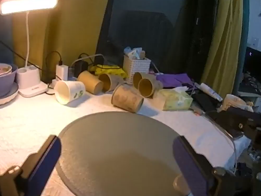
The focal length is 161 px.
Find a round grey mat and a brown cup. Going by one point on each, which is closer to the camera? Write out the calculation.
Round grey mat: pixel (124, 161), depth ~ 30.2 cm
Brown cup: pixel (127, 98), depth ~ 48.0 cm
Depths: 30.2 < 48.0
Closer to the camera: round grey mat
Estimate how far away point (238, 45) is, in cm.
94.4
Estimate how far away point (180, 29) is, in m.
1.187
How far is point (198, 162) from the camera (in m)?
0.078
